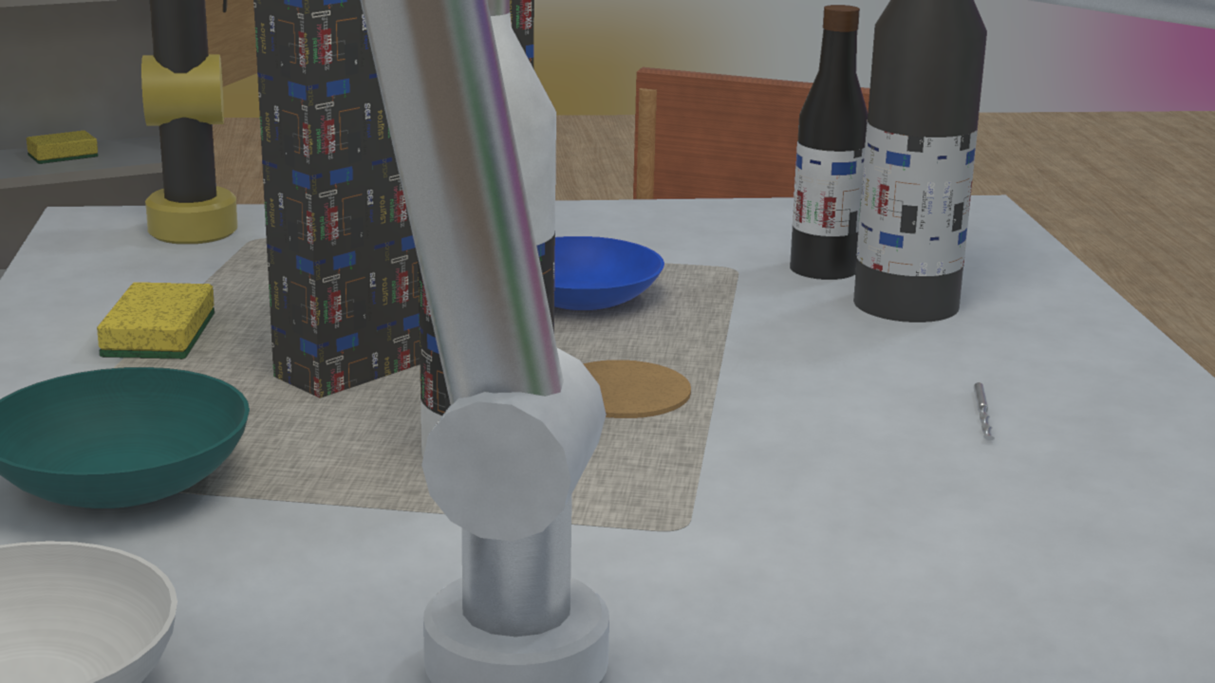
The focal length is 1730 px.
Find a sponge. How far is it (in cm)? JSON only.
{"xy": [157, 321], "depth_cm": 130.8}
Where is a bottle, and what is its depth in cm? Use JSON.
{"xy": [831, 156], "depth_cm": 146.9}
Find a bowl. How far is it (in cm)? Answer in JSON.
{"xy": [118, 434], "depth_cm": 115.6}
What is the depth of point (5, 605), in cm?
92.7
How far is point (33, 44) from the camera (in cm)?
300.7
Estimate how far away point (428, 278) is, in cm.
82.5
